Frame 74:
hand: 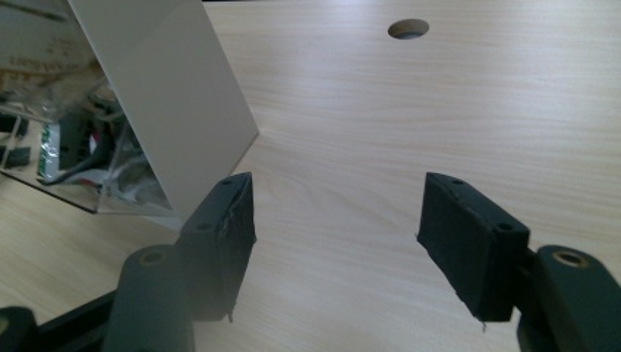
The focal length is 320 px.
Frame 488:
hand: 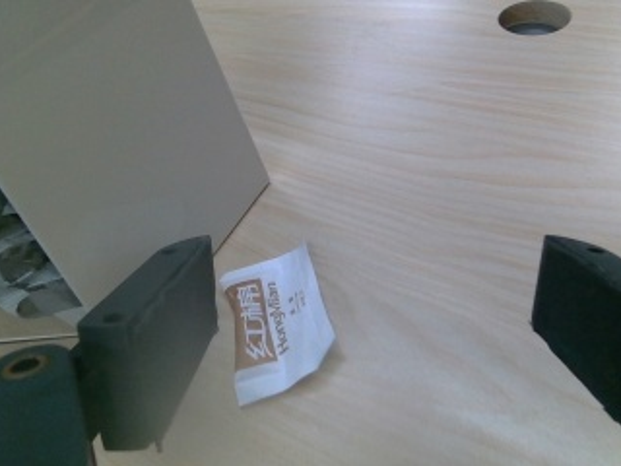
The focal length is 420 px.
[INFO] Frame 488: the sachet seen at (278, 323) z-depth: 20.0 centimetres.
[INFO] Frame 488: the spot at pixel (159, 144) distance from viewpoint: 18.3 centimetres.
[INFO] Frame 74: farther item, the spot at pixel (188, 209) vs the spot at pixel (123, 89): The spot at pixel (188, 209).
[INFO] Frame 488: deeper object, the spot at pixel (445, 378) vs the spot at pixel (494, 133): The spot at pixel (494, 133).
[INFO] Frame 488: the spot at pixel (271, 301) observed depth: 20.8 centimetres.
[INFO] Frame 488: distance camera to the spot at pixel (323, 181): 24.9 centimetres.
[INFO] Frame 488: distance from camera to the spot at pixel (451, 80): 27.6 centimetres.
